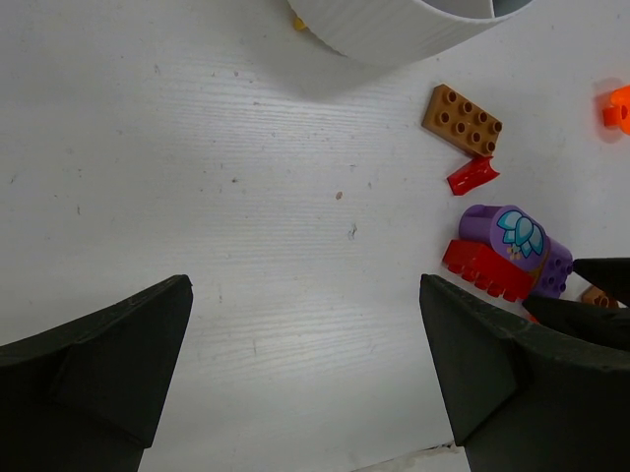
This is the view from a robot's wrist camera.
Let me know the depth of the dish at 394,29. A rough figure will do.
The depth is 0.18 metres.
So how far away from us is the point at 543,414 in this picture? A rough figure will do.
About 0.07 metres.
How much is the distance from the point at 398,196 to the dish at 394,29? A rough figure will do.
Somewhere around 0.12 metres.
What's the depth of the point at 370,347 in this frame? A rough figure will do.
Maybe 0.28 metres.
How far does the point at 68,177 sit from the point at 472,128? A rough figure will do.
The distance is about 0.27 metres.
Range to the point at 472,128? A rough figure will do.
0.29 metres, roughly.
